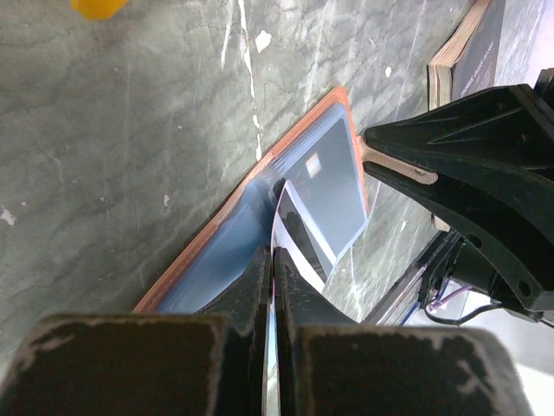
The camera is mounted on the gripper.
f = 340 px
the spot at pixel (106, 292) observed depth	11.8 centimeters.
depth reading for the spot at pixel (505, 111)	17.0 centimeters.
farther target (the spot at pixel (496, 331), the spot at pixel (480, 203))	The spot at pixel (496, 331).
